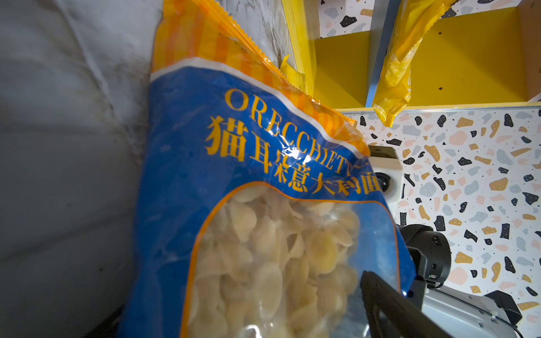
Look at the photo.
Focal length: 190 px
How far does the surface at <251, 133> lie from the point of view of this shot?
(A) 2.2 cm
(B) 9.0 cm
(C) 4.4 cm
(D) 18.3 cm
(B)
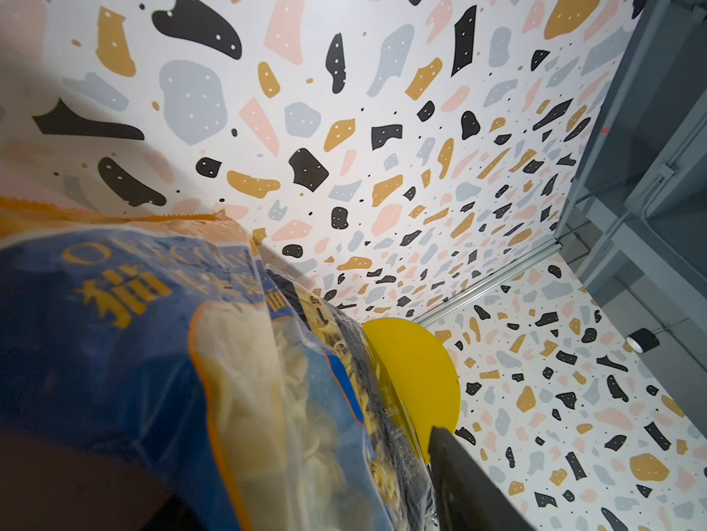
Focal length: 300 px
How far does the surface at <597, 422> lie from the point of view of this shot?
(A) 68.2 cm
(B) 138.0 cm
(A)
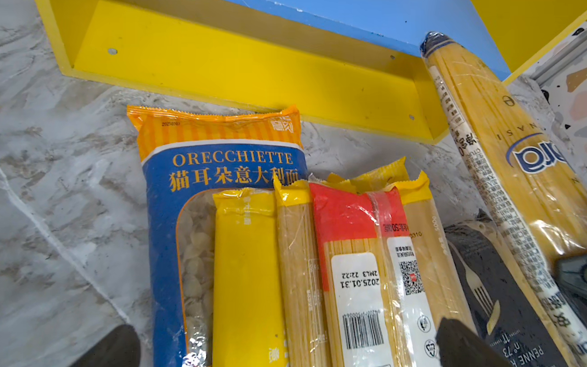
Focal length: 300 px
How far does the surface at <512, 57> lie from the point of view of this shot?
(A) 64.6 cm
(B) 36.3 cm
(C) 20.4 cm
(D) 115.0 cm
(B)
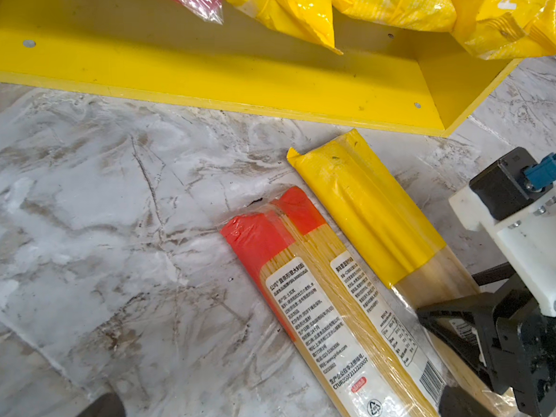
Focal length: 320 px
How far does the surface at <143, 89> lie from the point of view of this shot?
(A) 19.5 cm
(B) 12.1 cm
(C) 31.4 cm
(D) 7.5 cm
(C)
